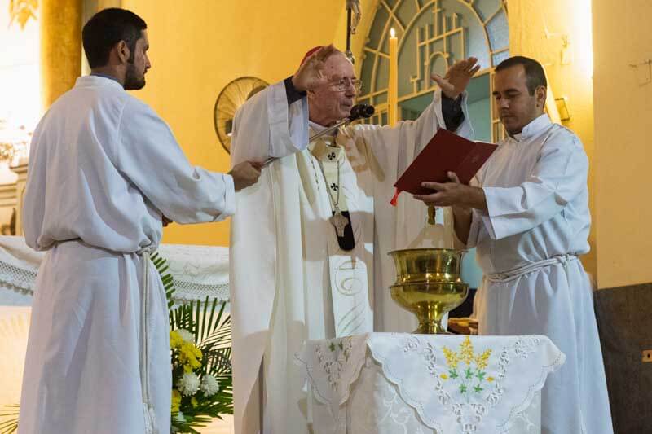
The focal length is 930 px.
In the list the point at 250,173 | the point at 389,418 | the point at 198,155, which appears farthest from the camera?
the point at 198,155

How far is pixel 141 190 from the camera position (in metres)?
3.40

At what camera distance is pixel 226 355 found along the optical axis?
4859mm

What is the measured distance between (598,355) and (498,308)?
48cm

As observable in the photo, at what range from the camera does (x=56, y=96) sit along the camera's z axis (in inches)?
453

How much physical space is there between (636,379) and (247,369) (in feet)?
7.44

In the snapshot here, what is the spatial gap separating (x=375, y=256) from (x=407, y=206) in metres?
0.28

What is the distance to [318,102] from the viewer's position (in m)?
4.32

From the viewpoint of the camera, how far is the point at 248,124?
13.3 feet

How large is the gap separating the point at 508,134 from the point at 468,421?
168 cm

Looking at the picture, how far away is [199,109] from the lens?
1088 centimetres

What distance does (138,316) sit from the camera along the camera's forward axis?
3387 mm

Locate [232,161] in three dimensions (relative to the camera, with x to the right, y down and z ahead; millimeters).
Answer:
(-415, -246, 4121)

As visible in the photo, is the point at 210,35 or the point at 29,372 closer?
the point at 29,372

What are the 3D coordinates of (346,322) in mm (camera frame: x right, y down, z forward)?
(92, 468, 4125)

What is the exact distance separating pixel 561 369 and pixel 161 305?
170 centimetres

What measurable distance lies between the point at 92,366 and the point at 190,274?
85.8 inches

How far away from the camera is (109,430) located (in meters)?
3.23

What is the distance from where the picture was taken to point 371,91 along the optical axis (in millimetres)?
9375

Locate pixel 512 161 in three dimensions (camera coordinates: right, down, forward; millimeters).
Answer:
(866, -258, 4312)

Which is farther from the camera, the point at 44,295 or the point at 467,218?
the point at 467,218

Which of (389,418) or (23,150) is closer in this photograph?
(389,418)

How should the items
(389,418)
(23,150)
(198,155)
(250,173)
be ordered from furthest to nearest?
(23,150), (198,155), (250,173), (389,418)
